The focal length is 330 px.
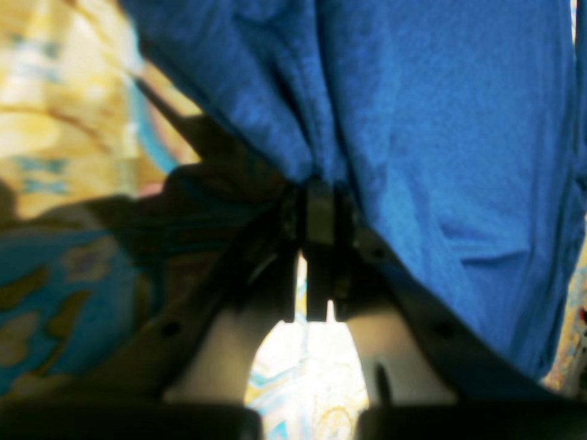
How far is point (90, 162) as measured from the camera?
0.098m

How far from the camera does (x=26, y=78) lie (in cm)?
8.6

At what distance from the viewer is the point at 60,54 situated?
90 millimetres

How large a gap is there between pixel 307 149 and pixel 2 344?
10.4 centimetres

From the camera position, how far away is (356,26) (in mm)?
115

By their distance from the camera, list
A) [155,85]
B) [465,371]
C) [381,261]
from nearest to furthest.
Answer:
[465,371] → [381,261] → [155,85]

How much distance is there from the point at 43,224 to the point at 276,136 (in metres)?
0.070

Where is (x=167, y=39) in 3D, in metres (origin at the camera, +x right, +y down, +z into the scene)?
(-0.036, -0.052, 0.098)

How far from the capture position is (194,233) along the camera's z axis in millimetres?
120

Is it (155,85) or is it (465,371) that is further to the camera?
(155,85)

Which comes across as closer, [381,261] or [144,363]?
[144,363]

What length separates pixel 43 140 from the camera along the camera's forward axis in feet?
0.296

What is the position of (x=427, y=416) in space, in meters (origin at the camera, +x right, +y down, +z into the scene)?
(0.017, 0.025, 0.040)

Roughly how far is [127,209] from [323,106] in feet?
0.236

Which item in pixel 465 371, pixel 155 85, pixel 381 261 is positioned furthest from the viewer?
pixel 155 85

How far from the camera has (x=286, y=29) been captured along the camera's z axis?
10.7cm

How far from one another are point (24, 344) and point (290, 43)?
0.118m

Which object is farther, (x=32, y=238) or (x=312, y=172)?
(x=312, y=172)

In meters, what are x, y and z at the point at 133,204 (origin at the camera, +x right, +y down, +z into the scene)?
(-0.049, -0.005, 0.106)

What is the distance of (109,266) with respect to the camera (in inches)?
4.14

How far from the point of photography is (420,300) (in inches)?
2.75

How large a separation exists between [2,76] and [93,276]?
0.056m

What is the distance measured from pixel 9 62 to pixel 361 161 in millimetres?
105
